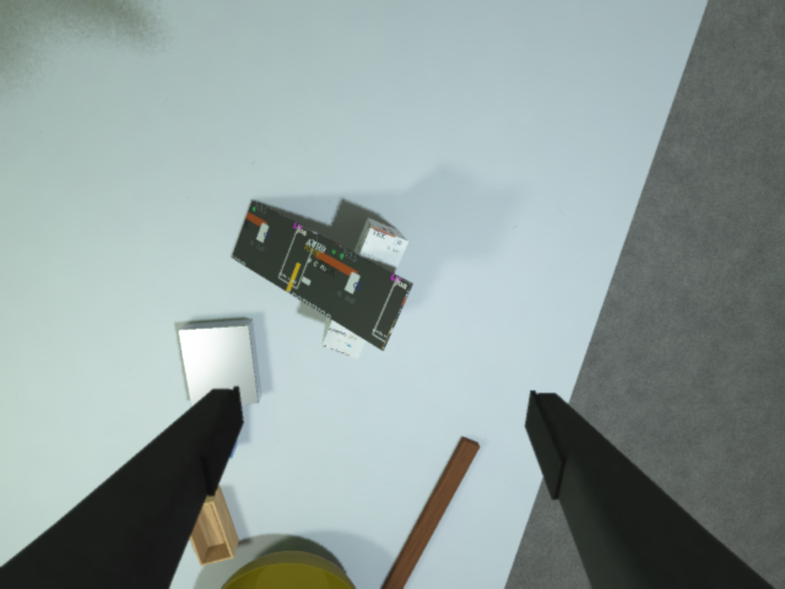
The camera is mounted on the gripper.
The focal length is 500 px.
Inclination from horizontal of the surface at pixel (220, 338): 0 degrees
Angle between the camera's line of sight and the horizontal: 75 degrees
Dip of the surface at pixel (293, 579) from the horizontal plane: 0 degrees
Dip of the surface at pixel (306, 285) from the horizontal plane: 36 degrees
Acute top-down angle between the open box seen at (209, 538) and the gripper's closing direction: 77 degrees
